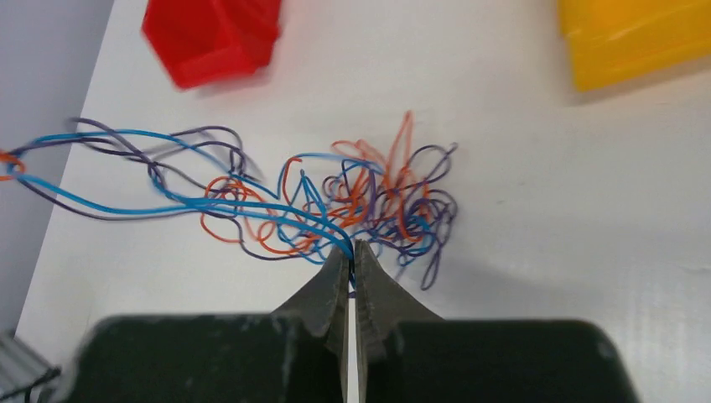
1. Find the distance between the spot at (175, 142) and the spot at (457, 22). Report lengths in centimeters. Number only.
34.0
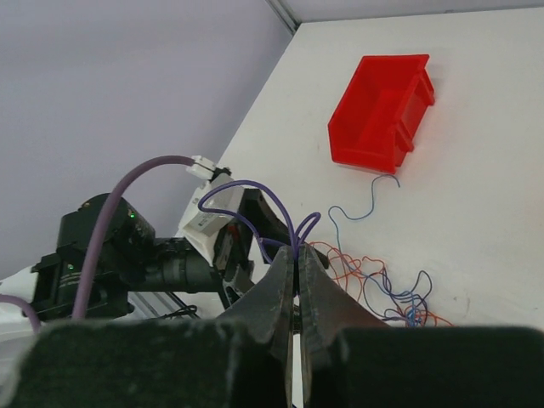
2. Find the distance between the spot at (450, 87) and the spot at (38, 99). Report lengths in centimeters. Number only.
69.8
